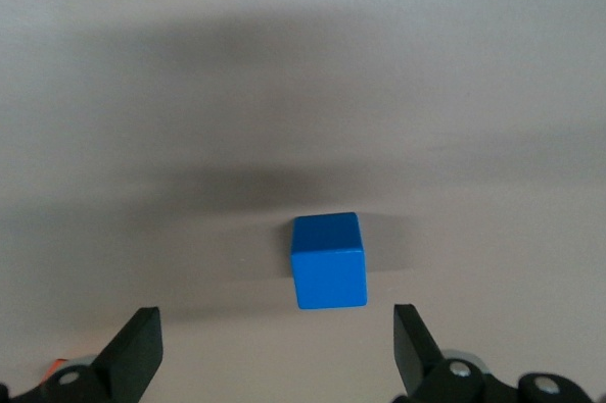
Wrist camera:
distance left right from fingers to the blue block? Tell me briefly.
From here, 2.7 centimeters to the right.
The blue block — depth? Tell me briefly.
Depth: 26.3 centimeters.
